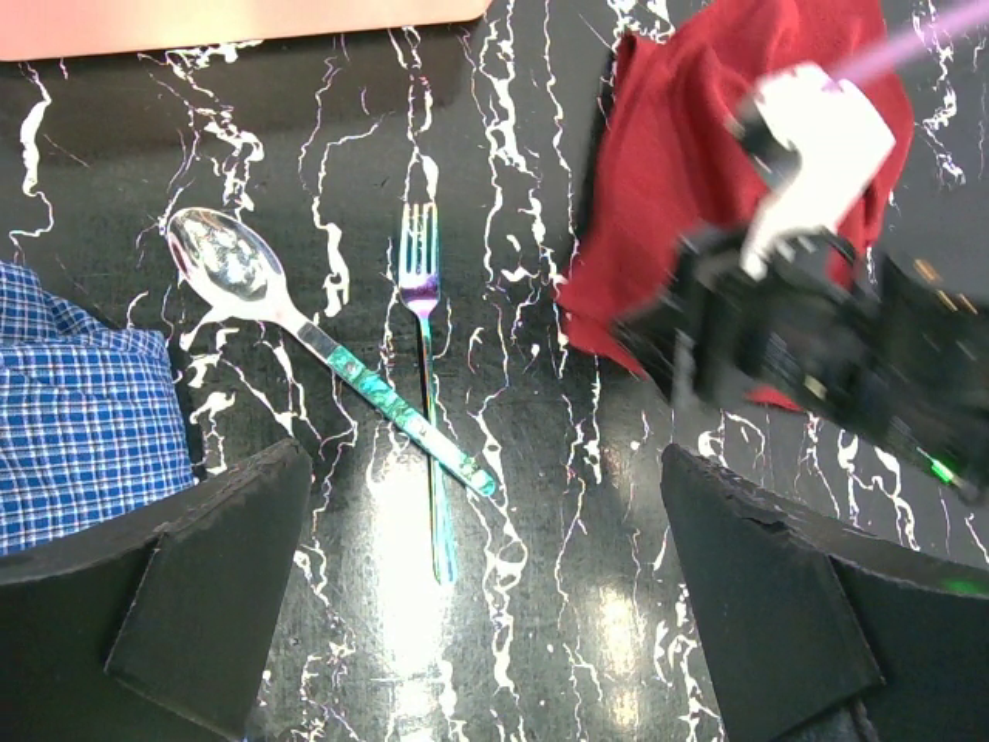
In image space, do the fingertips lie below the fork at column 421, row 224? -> yes
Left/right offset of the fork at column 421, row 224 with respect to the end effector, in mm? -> left by 44 millimeters
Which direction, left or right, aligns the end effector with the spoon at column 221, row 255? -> left
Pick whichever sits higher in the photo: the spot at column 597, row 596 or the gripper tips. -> the gripper tips
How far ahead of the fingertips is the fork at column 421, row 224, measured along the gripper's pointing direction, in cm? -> 21.3 centimeters
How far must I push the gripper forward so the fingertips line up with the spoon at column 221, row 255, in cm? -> 14.7 centimeters
